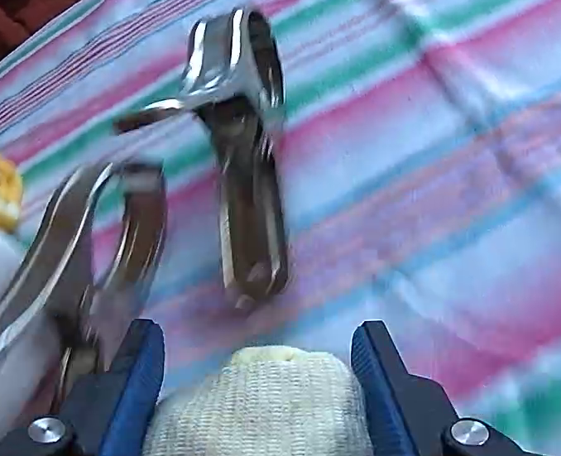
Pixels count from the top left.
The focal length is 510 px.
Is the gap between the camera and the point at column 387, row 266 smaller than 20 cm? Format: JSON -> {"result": true}
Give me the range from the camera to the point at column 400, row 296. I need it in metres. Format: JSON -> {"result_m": 0.134}
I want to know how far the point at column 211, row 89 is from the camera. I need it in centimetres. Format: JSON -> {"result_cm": 13.7}
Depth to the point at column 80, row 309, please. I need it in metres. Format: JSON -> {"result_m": 0.137}
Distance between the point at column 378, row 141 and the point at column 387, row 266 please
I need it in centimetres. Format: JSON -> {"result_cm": 4.5}
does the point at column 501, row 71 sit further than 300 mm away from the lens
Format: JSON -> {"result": false}
